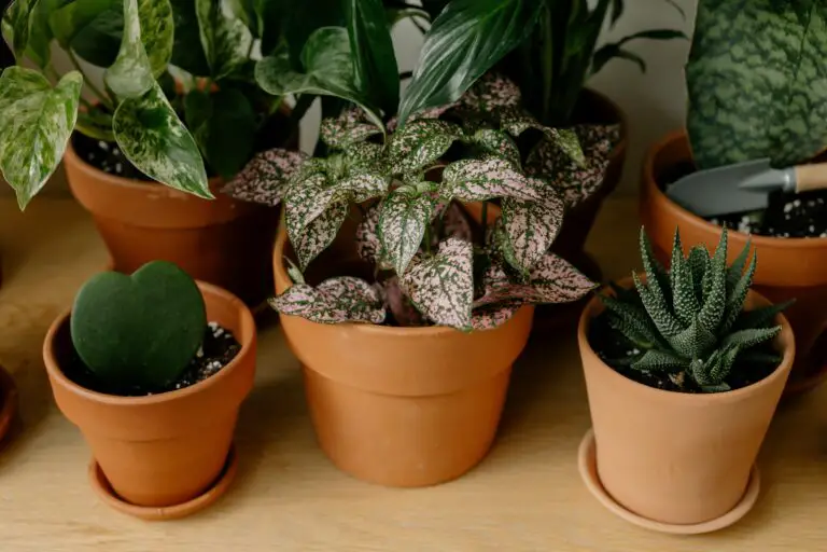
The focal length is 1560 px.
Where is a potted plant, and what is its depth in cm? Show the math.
Position in the image: (682, 388)
Edges: (662, 528), (701, 246)
Size in the image = sqrt((701 - 662)**2 + (528 - 246)**2) = 285 px
Actual size ~ 12.6 cm
Depth = focal length * actual size / size in the image = 1560 * 12.6 / 285 = 69.0 cm
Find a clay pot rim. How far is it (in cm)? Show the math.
Position in the image: (676, 396)
Edges: (577, 340), (788, 368)
Size in the image = sqrt((788 - 577)**2 + (368 - 340)**2) = 213 px
Actual size ~ 9.5 cm
Depth = focal length * actual size / size in the image = 1560 * 9.5 / 213 = 69.6 cm
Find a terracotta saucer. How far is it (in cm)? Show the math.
Position in the image: (650, 524)
Edges: (582, 477), (743, 515)
Size in the image = sqrt((743 - 582)**2 + (515 - 477)**2) = 165 px
Actual size ~ 7.7 cm
Depth = focal length * actual size / size in the image = 1560 * 7.7 / 165 = 72.8 cm
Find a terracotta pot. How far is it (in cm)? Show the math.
Position in the image: (401, 387)
Edges: (282, 325), (493, 437)
Size in the image = sqrt((493 - 282)**2 + (437 - 325)**2) = 239 px
Actual size ~ 10.9 cm
Depth = focal length * actual size / size in the image = 1560 * 10.9 / 239 = 71.1 cm
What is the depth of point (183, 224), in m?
0.78
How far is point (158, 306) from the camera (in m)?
0.69
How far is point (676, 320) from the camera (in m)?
0.68
